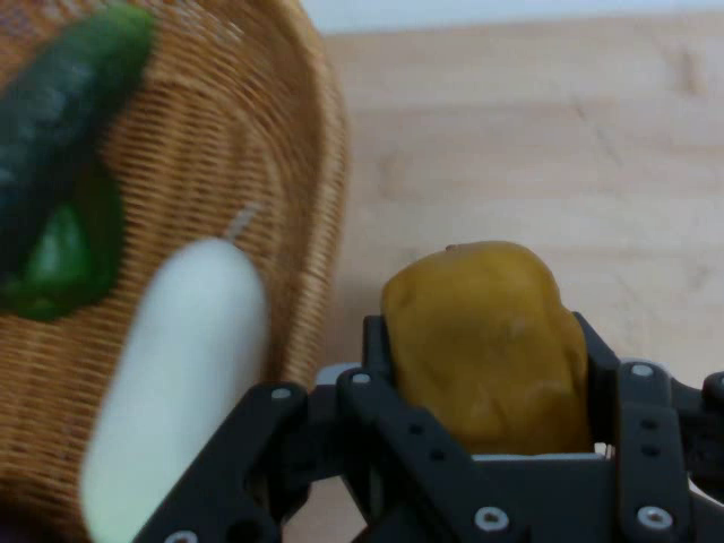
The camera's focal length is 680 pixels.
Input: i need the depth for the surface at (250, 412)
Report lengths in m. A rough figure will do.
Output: Looks like 0.13 meters.
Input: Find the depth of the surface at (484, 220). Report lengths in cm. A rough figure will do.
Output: I'd estimate 32 centimeters.
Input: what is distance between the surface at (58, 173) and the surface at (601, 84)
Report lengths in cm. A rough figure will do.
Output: roughly 24 centimeters
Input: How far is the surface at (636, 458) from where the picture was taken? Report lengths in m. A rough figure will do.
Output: The surface at (636, 458) sits about 0.11 meters away.
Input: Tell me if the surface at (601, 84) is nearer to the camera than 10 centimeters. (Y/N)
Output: N
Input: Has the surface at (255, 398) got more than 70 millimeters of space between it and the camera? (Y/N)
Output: Y
